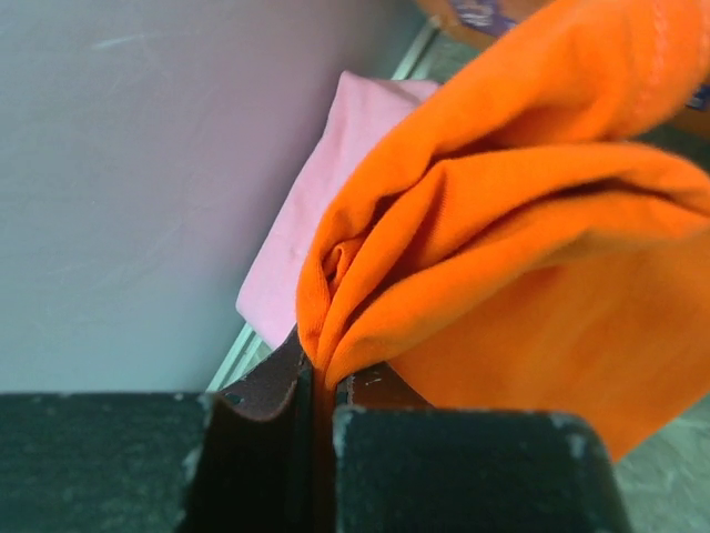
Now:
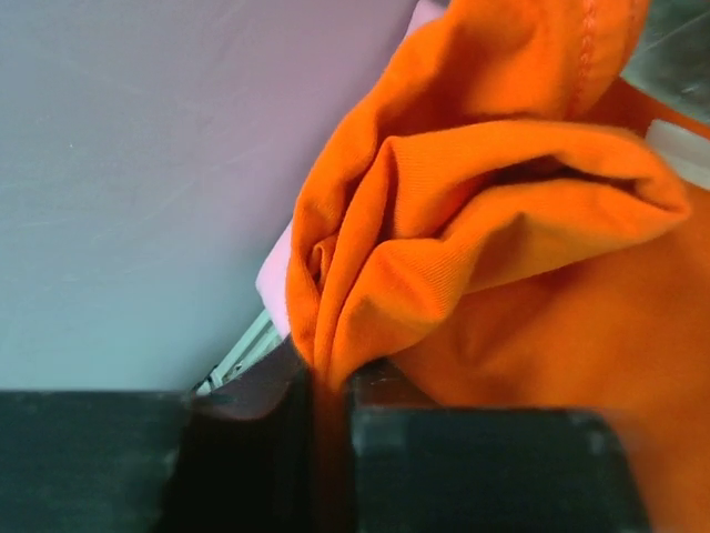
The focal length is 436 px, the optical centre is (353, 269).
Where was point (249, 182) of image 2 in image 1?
[222, 221]
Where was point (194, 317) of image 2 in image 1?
[181, 349]
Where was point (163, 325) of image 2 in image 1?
[155, 360]
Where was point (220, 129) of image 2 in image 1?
[200, 181]
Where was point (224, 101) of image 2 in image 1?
[202, 159]
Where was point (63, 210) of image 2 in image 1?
[83, 257]
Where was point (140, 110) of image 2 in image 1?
[143, 172]
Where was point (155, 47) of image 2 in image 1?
[155, 125]
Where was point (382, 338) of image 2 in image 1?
moved
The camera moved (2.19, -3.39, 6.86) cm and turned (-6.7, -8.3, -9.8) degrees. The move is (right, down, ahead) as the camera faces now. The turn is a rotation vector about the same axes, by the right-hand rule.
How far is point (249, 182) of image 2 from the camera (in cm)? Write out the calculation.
In image 1: (222, 221)
Lens distortion: small
Without the rotation = (222, 221) rotated by (6.7, 8.3, 9.8) degrees = (300, 155)
Disparity in x = 300 − 249 = 51 px
Pixels from centre = 300 − 353 = -53 px
Depth = (focal length × move right − pixels from centre × move ahead) ÷ disparity = (436 × 2.19 − (-53) × 6.86) ÷ 51 = (954.84 − (-363.58)) ÷ 51 = 1318.42 ÷ 51 = 25.9 cm
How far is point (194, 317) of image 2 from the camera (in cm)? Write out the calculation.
In image 1: (181, 349)
Lens distortion: small
Without the rotation = (181, 349) rotated by (6.7, 8.3, 9.8) degrees = (246, 272)
Disparity in x = 246 − 194 = 52 px
Pixels from centre = 246 − 353 = -107 px
Depth = (focal length × move right − pixels from centre × move ahead) ÷ disparity = (436 × 2.19 − (-107) × 6.86) ÷ 52 = (954.84 − (-734.02)) ÷ 52 = 1688.86 ÷ 52 = 32.5 cm
